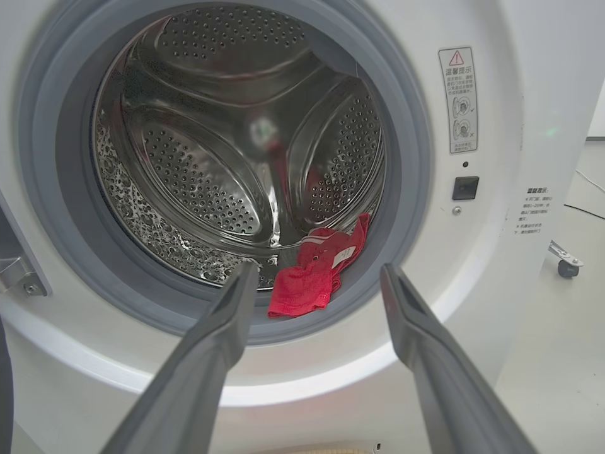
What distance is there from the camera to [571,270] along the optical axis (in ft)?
2.744

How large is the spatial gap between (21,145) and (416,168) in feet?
0.989

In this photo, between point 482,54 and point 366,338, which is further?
point 366,338

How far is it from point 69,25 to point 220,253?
0.460 meters

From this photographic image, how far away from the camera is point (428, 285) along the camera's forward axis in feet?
1.019

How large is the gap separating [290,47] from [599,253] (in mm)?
1160

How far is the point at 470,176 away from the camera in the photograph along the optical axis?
0.872ft

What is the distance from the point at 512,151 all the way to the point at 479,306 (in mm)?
160

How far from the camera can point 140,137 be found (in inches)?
22.50

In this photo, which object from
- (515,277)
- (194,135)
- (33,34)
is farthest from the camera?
(194,135)

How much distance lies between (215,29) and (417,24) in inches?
15.72

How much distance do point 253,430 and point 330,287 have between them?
0.714 ft

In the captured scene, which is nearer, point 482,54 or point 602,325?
point 482,54

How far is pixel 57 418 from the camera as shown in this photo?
342 mm

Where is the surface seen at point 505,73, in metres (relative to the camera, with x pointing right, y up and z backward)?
(0.153, 0.116, -0.223)

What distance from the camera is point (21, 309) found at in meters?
0.291

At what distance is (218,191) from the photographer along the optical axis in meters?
0.618

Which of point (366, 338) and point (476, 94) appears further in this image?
point (366, 338)

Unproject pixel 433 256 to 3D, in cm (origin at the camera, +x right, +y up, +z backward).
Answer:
(13.2, -3.0, -30.1)

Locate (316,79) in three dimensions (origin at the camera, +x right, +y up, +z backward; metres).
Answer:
(0.024, 0.248, -0.528)

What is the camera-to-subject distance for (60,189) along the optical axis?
254mm

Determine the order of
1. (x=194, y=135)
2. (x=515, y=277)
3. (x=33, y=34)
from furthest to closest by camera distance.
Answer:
(x=194, y=135), (x=515, y=277), (x=33, y=34)

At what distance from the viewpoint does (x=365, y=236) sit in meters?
0.331
